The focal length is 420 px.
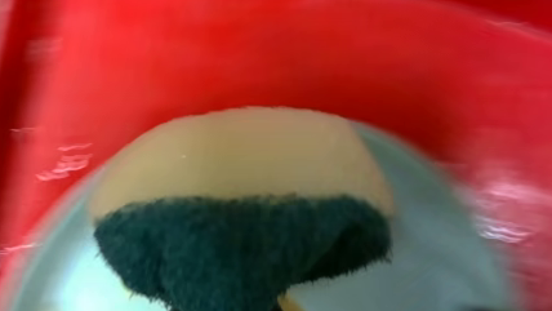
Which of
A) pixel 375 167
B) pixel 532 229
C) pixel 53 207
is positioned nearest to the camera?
pixel 53 207

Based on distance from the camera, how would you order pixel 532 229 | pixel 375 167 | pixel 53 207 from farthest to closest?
pixel 532 229
pixel 375 167
pixel 53 207

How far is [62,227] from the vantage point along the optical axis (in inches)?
5.35

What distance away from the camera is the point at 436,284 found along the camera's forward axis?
0.167 meters

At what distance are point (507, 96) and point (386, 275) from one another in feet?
0.274

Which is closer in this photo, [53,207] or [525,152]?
[53,207]

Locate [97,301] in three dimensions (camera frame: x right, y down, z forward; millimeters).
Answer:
(-62, 50, 139)

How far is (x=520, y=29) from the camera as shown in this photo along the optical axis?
0.170 m

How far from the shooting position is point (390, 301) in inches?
6.47

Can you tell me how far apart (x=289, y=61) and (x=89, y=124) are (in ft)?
0.240

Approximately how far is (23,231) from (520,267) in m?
0.189

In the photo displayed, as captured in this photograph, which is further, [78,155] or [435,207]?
[435,207]

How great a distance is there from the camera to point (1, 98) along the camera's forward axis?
0.423 ft

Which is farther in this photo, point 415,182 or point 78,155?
point 415,182

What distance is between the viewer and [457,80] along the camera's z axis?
6.53 inches

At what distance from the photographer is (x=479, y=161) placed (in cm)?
17.1

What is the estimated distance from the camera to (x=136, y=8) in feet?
0.447

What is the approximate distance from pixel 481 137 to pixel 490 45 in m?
0.035

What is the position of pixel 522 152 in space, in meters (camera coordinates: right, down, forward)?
(0.096, -0.001, 0.175)

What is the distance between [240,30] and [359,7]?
0.044m

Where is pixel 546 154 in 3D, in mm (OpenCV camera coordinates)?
(107, -1, 178)

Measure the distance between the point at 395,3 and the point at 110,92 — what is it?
107mm

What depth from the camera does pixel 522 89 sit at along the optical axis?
173 mm
